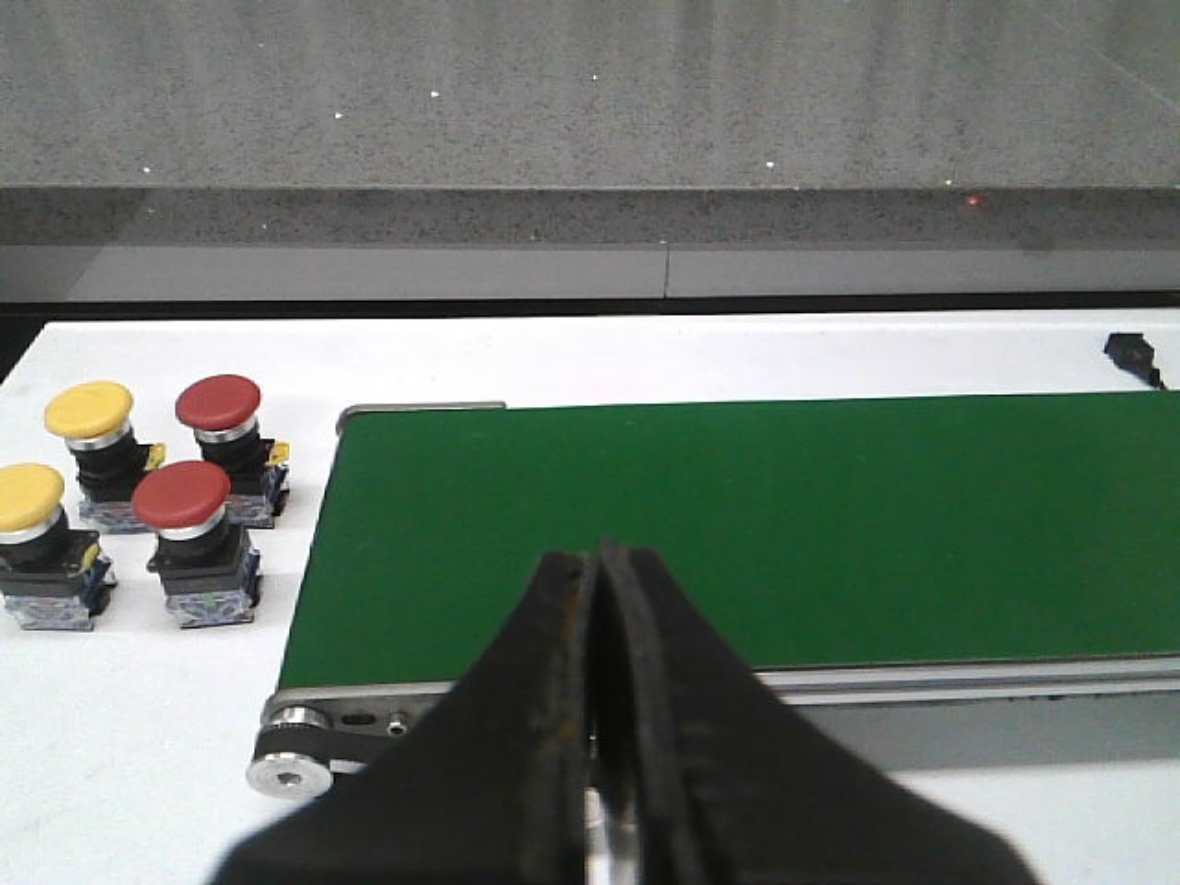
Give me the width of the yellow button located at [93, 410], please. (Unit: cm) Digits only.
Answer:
3.7
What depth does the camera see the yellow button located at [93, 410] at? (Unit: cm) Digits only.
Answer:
42.1
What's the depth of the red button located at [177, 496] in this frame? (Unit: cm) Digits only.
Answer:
37.7
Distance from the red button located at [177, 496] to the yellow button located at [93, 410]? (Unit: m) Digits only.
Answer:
0.082
